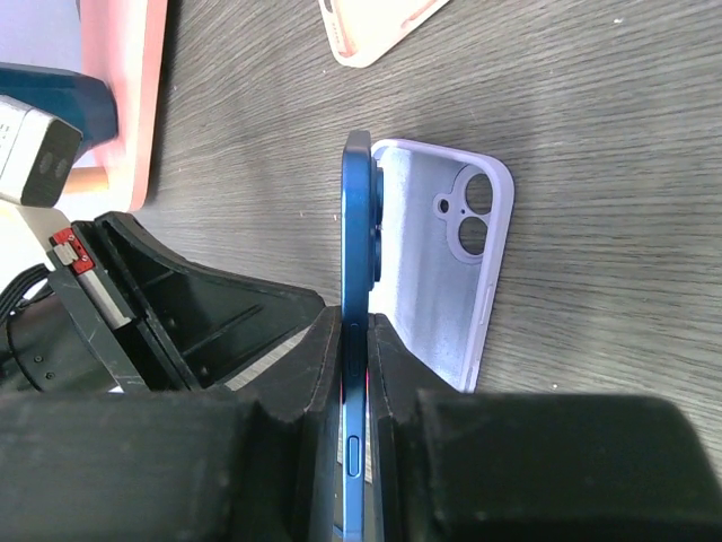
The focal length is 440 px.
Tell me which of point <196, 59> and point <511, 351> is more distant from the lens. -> point <196, 59>
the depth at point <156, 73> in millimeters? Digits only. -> 372
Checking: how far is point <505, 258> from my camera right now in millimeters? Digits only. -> 176
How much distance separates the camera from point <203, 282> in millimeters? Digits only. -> 225
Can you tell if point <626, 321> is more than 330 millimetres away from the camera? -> no
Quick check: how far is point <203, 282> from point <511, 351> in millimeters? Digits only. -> 151
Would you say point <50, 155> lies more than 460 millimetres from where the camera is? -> no
